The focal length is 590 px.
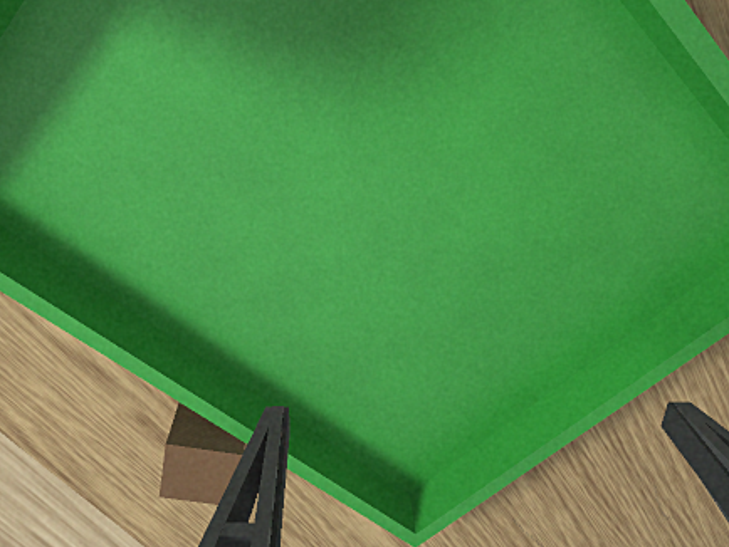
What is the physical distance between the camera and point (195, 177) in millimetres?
198

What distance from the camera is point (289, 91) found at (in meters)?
0.186

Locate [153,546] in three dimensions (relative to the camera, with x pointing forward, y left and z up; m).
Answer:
(0.292, 0.104, -0.135)

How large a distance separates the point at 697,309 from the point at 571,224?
2.30 inches

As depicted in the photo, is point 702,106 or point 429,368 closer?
point 702,106

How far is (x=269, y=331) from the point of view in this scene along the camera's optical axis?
0.755 feet

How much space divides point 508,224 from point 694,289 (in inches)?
3.14

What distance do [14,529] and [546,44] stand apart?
1.025ft

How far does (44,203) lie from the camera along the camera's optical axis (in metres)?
0.199

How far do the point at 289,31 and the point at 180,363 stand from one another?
126mm

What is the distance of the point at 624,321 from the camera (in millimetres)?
238

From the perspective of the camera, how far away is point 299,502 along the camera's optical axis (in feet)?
0.927

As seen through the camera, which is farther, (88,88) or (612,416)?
(612,416)

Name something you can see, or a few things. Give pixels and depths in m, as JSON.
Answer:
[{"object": "tray", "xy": [353, 187], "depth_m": 0.203}, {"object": "cube", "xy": [199, 458], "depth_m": 0.225}]

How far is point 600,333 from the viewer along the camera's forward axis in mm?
240

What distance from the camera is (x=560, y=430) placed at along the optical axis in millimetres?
238

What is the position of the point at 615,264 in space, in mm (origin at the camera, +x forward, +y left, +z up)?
(225, -93, 4)

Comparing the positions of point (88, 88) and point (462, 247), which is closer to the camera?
point (88, 88)
